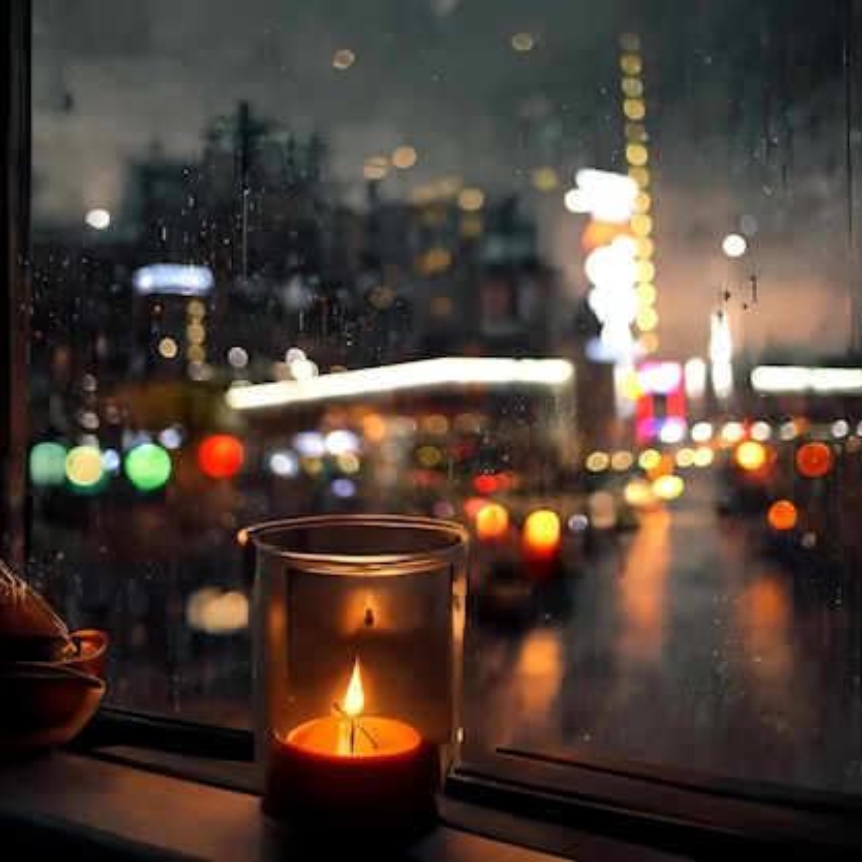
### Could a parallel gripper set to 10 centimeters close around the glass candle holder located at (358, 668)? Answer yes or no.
Yes.

